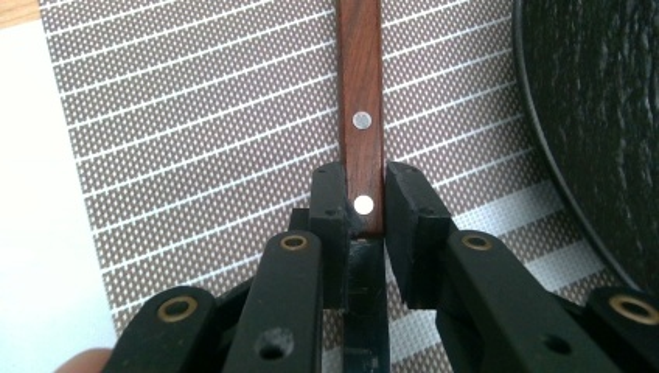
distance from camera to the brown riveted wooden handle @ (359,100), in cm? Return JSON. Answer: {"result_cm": 9.7}
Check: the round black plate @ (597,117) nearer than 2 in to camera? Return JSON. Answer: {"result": false}
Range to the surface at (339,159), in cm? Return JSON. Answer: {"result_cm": 10.1}
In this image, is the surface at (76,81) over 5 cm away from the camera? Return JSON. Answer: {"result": true}
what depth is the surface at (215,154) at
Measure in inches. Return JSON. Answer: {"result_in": 4.5}
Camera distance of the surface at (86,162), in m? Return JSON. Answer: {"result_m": 0.113}
